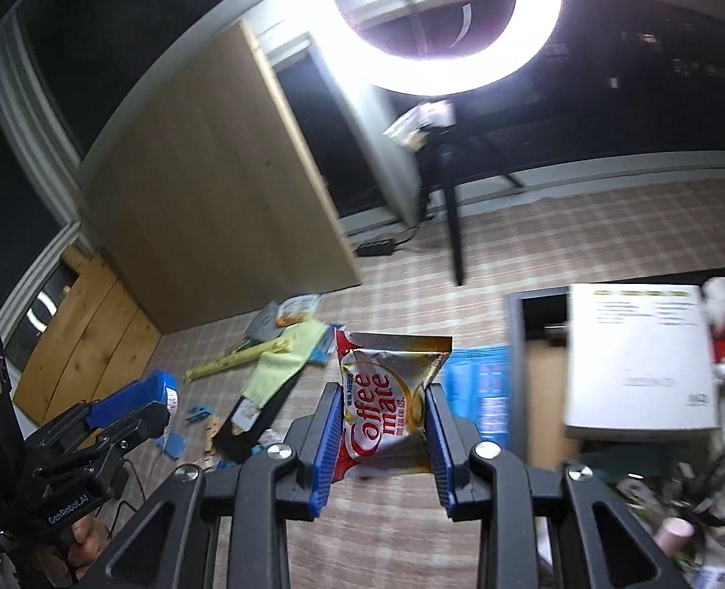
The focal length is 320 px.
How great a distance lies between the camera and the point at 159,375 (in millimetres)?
175

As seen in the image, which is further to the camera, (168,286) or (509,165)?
(168,286)

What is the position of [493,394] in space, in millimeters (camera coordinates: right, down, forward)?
(115, 87, 252)

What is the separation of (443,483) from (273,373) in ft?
1.123

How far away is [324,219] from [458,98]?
221 millimetres

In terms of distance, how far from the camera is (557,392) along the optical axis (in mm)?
223

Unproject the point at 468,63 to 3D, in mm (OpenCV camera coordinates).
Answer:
(95, -220, 229)

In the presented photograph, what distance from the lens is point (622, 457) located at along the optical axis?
0.466 ft

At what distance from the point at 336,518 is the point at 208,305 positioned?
45.7 centimetres

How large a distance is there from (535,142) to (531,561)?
0.516 metres

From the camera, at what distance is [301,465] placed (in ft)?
0.237

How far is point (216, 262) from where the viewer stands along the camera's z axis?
1.599ft

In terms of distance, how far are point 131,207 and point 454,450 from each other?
64.1 cm

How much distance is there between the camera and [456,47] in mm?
224

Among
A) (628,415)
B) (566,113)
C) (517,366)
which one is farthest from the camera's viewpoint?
(566,113)

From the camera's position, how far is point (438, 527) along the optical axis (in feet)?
0.638

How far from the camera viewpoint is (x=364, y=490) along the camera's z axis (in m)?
0.244

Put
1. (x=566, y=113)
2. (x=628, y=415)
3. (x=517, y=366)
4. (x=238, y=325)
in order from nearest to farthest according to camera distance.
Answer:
1. (x=628, y=415)
2. (x=517, y=366)
3. (x=566, y=113)
4. (x=238, y=325)

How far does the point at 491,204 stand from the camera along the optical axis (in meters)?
0.441

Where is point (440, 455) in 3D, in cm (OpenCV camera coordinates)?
(2.1, 4.4, 7.7)

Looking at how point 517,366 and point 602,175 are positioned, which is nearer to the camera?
point 517,366

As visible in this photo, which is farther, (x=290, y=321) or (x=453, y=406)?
(x=290, y=321)

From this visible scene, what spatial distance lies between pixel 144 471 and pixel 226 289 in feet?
1.177
